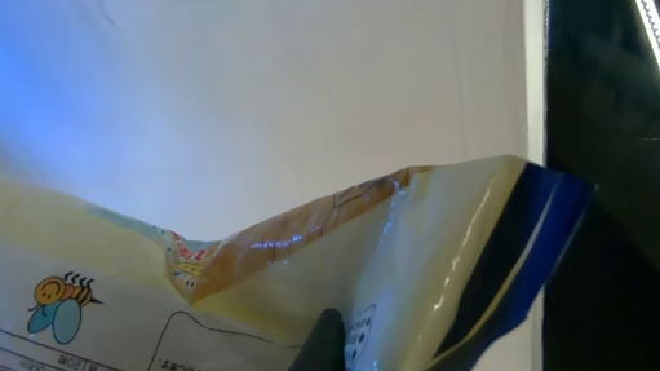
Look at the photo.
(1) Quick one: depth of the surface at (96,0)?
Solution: 0.168 m
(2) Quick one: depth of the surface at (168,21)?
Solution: 0.174 m
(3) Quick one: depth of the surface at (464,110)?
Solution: 0.200 m
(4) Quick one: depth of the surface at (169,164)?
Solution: 0.213 m
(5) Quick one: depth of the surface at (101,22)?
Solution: 0.173 m
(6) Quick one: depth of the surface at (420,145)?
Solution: 0.211 m
